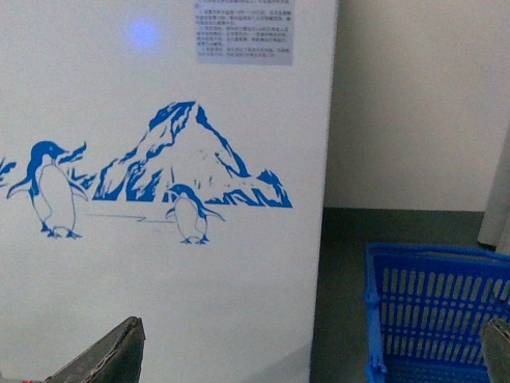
The side of the gripper that the fridge seen at (136, 134) is on is the left.
